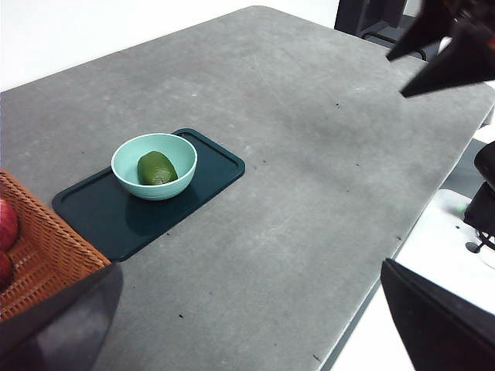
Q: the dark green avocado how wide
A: Roughly 5.2 cm.
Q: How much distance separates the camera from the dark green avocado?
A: 53.3 cm or so.
